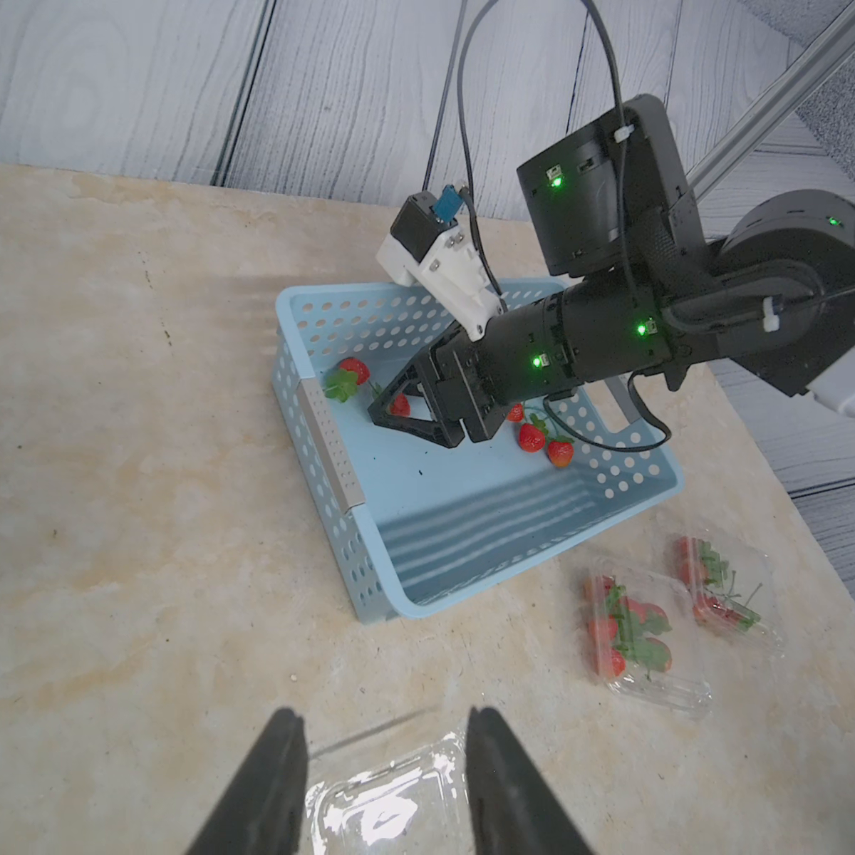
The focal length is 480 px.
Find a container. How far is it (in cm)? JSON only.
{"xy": [644, 643], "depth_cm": 37.2}
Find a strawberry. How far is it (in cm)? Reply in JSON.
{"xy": [558, 449], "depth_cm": 43.8}
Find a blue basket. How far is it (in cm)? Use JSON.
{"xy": [439, 521], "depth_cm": 37.3}
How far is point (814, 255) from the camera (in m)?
0.19
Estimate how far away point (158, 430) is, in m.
0.32
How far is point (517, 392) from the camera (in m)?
0.30
